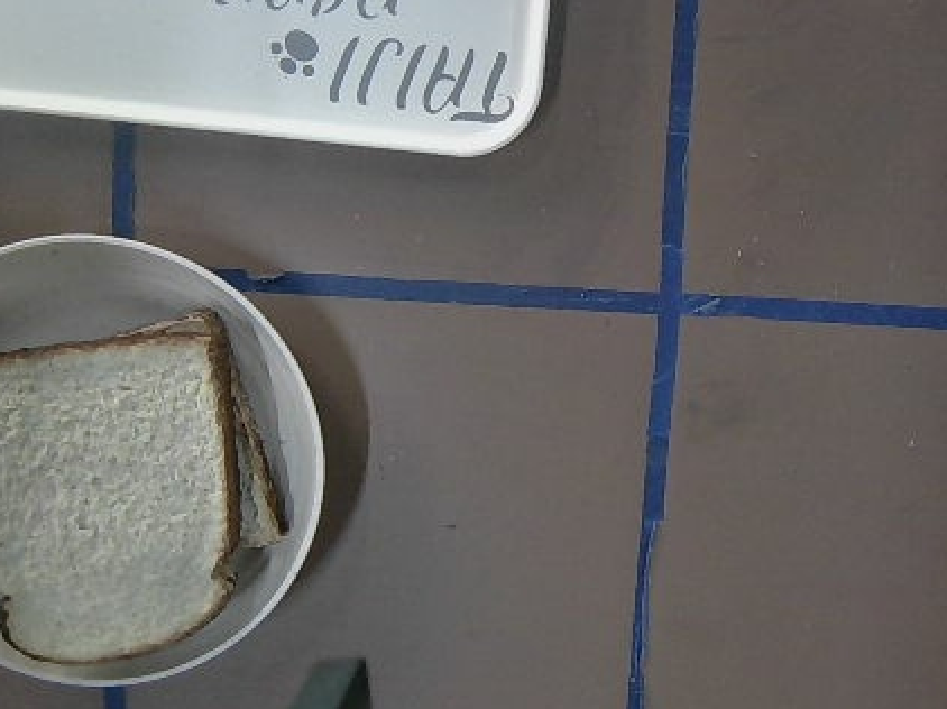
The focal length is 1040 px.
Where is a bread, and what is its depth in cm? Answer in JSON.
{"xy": [102, 445], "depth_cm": 44.2}
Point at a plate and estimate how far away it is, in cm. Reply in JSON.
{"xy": [72, 288], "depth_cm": 45.5}
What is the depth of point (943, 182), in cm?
47.5
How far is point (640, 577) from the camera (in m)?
0.491
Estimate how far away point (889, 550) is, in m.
0.493
